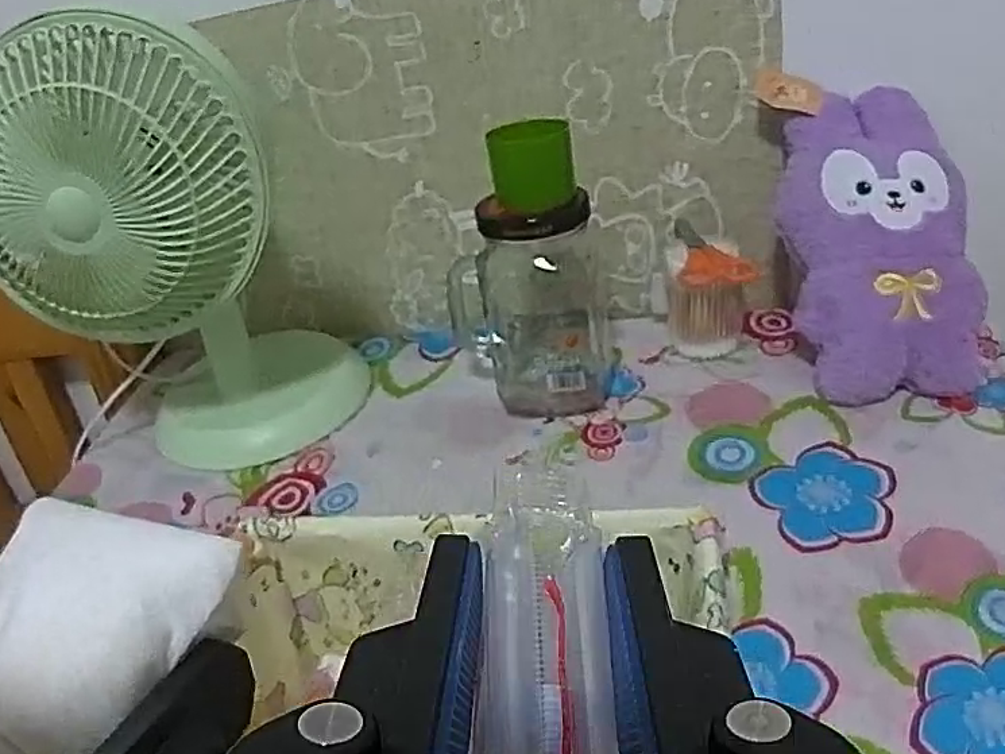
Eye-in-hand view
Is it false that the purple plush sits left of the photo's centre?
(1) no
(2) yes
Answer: 2
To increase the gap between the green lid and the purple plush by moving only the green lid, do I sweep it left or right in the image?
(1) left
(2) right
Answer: 1
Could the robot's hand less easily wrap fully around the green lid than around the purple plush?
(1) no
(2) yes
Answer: 1
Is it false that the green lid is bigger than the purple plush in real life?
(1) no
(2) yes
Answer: 2
